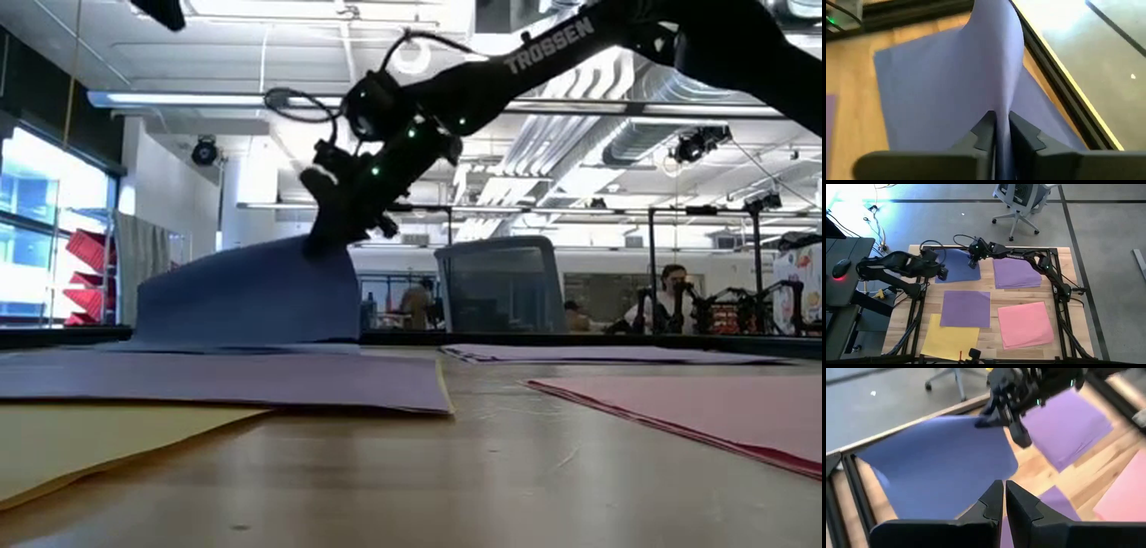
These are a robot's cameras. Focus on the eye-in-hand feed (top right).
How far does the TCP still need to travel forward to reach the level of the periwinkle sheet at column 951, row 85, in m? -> ~0.140 meters
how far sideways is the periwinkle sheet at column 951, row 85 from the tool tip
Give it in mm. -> left: 64 millimeters
